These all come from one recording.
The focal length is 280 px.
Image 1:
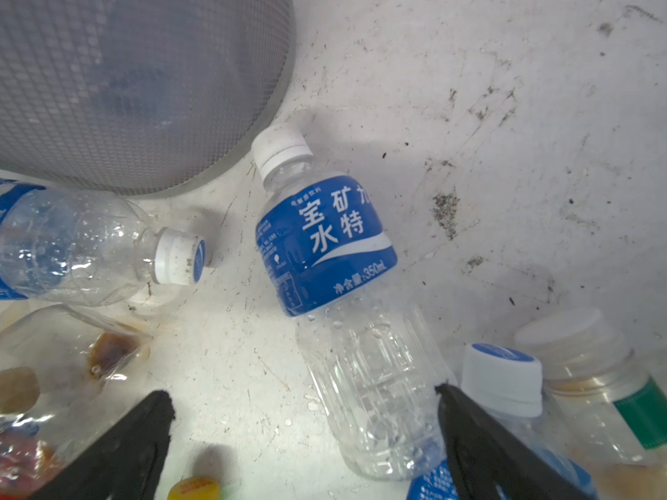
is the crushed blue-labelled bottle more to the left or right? left
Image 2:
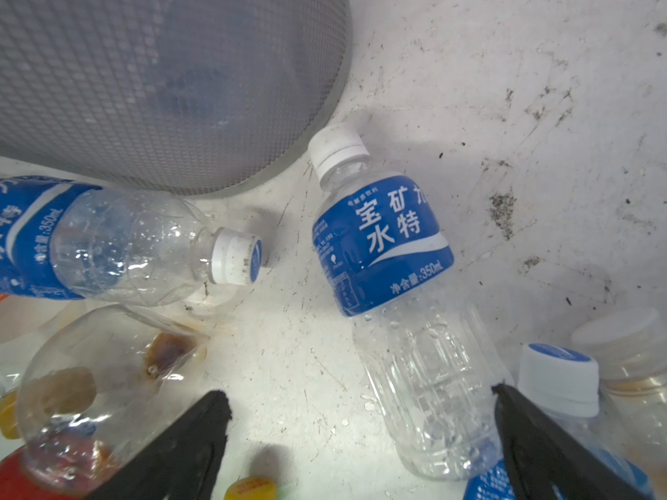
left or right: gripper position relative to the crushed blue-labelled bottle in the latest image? right
